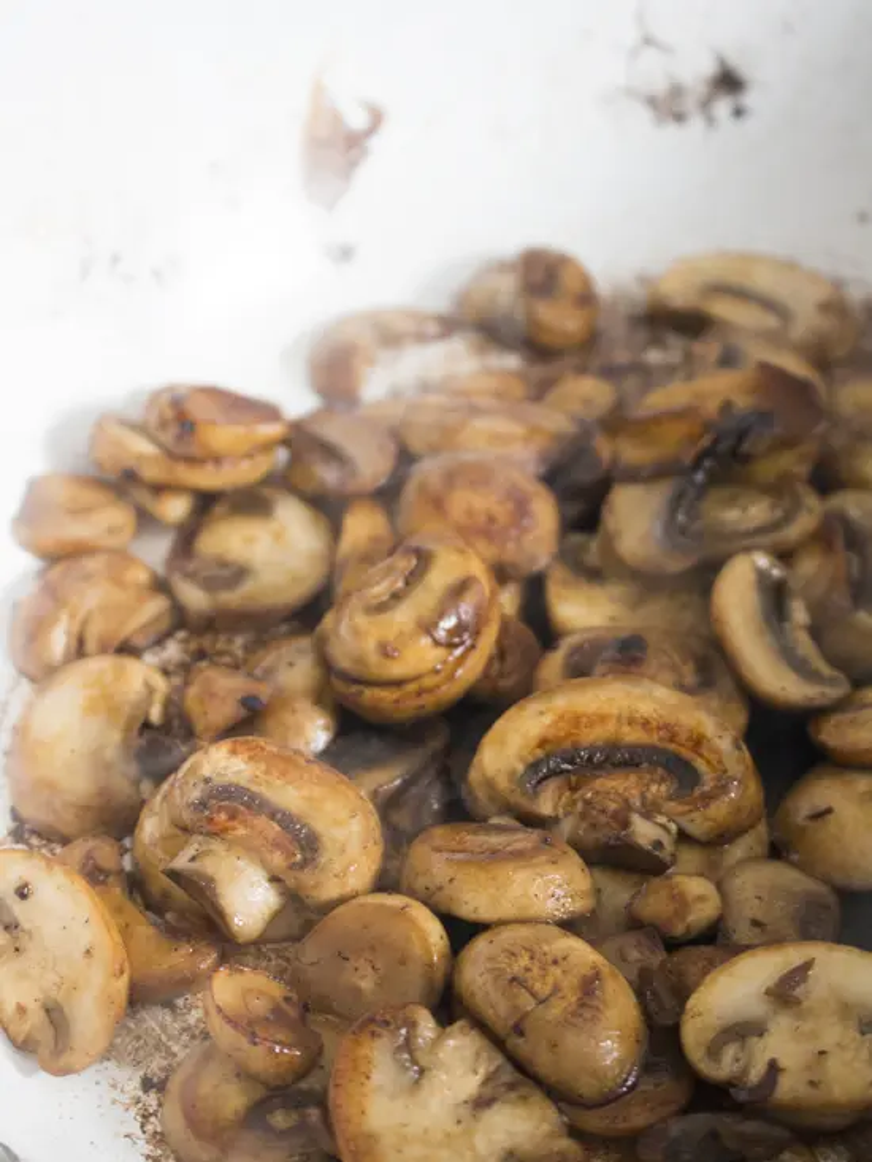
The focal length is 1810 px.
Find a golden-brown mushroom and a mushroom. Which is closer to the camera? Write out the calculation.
Golden-brown mushroom: pixel (436, 1097), depth ≈ 22.4 cm
Mushroom: pixel (617, 771), depth ≈ 25.0 cm
Depths: 22.4 < 25.0
Closer to the camera: golden-brown mushroom
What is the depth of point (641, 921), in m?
0.245
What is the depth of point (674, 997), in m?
0.237
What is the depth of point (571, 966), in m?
0.229
